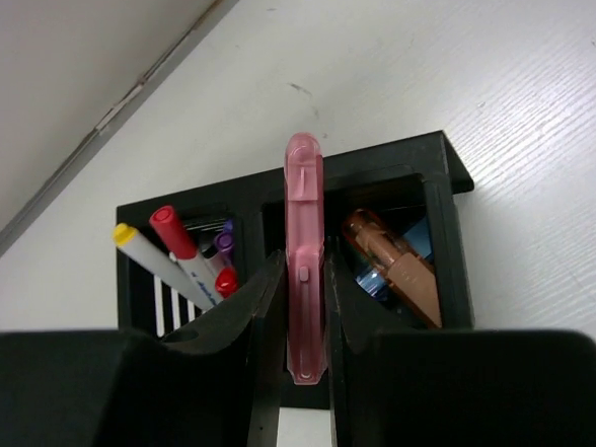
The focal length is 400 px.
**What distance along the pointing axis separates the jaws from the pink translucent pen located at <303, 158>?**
About 19 mm, forward only.

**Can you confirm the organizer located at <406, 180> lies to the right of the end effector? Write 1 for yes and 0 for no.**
1

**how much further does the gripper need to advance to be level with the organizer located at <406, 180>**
Looks like 33 mm.

